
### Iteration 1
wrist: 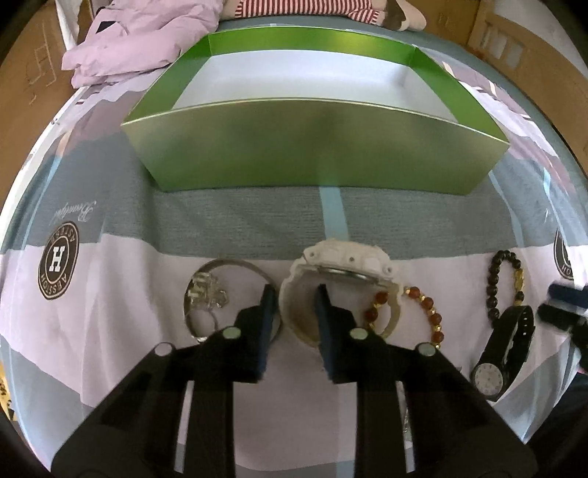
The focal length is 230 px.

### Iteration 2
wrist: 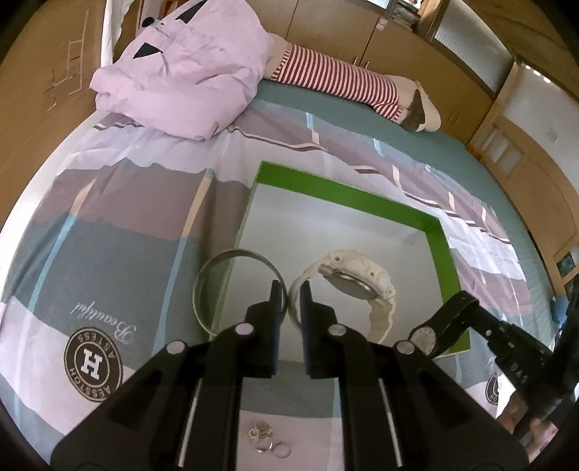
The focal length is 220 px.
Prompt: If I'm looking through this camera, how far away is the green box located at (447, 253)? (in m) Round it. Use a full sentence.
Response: The z-distance from the camera to the green box located at (447, 253) is 0.25 meters.

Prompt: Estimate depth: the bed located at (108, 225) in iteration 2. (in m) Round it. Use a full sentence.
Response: Relative to the camera, the bed located at (108, 225) in iteration 2 sits at a depth of 0.22 meters.

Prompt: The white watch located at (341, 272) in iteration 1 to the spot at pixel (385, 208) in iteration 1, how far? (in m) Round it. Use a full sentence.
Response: Measured in 3D, the distance from the white watch located at (341, 272) in iteration 1 to the spot at pixel (385, 208) in iteration 1 is 0.08 meters.

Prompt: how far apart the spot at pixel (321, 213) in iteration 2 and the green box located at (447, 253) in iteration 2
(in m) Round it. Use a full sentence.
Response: A string stretched from the spot at pixel (321, 213) in iteration 2 to the green box located at (447, 253) in iteration 2 would measure 0.19 meters.

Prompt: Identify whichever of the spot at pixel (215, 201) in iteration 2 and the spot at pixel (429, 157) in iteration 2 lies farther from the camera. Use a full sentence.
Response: In terms of distance to the camera, between the spot at pixel (215, 201) in iteration 2 and the spot at pixel (429, 157) in iteration 2 the larger belongs to the spot at pixel (429, 157) in iteration 2.

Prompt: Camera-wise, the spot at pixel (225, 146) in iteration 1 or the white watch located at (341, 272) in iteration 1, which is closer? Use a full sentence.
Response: Of the spot at pixel (225, 146) in iteration 1 and the white watch located at (341, 272) in iteration 1, the camera is closer to the white watch located at (341, 272) in iteration 1.

